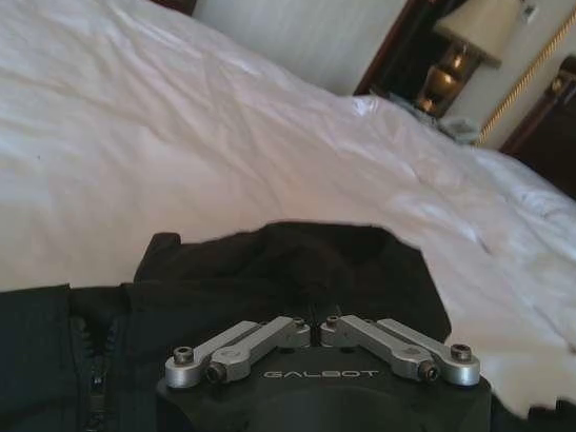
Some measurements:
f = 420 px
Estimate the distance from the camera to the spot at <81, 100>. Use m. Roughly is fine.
0.55
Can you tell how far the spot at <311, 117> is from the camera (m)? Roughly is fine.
1.09
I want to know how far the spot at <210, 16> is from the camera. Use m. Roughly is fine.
3.09
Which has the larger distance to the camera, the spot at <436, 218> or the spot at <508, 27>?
spot at <508, 27>
